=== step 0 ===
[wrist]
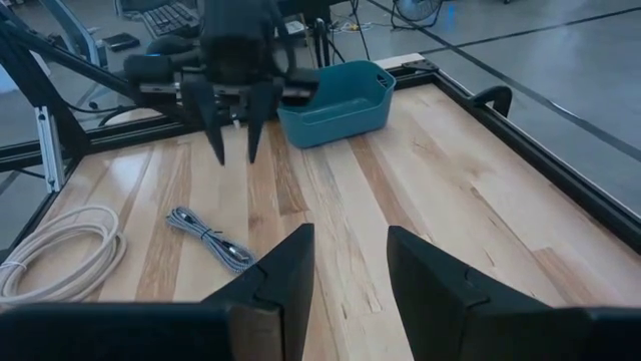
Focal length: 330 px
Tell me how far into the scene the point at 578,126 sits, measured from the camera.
around 2070mm

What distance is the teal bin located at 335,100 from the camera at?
around 642mm

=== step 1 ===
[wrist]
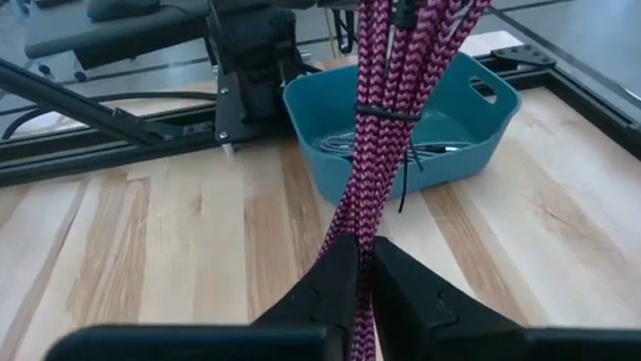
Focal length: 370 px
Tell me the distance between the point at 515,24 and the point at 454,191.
around 3096mm

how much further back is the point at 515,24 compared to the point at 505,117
around 2525mm

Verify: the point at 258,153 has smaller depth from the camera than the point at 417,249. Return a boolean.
false

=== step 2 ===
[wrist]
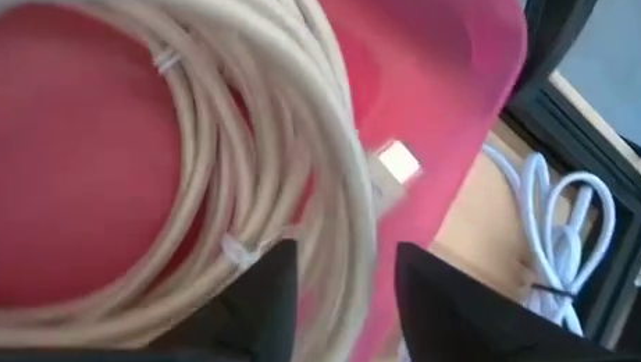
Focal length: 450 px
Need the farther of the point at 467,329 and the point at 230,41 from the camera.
the point at 230,41

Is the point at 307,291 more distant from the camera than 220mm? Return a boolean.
false

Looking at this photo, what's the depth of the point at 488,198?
around 219mm

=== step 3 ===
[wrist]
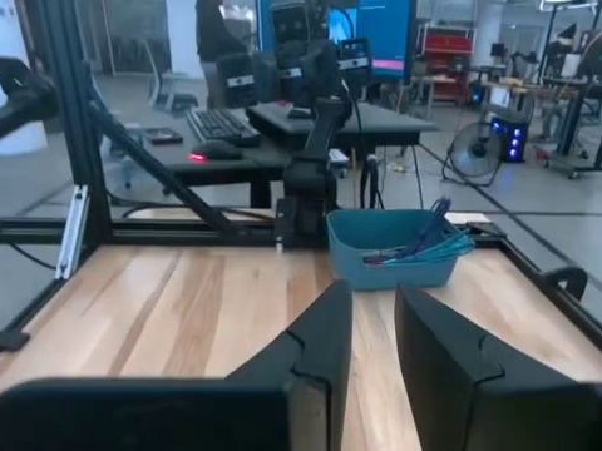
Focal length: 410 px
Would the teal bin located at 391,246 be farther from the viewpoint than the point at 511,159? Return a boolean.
false

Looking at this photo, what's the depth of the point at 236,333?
around 512mm

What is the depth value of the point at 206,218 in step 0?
around 450mm

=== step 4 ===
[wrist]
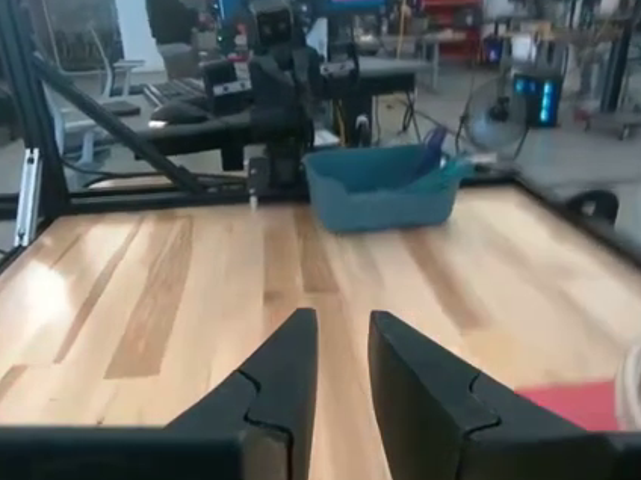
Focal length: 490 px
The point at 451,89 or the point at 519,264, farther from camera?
the point at 451,89

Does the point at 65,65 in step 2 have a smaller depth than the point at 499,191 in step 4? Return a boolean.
true

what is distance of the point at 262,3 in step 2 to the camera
around 119mm

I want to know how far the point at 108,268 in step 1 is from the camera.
around 332mm

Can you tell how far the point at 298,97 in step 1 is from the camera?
around 390mm

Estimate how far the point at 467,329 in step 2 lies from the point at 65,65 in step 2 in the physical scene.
around 149mm

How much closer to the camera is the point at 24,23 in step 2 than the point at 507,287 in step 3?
474mm

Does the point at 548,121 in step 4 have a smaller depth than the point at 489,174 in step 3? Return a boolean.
false

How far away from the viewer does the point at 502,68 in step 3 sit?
around 4976mm

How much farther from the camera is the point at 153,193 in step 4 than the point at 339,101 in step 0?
141mm

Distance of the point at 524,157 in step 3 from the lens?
around 5142mm

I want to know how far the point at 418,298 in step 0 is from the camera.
around 80mm

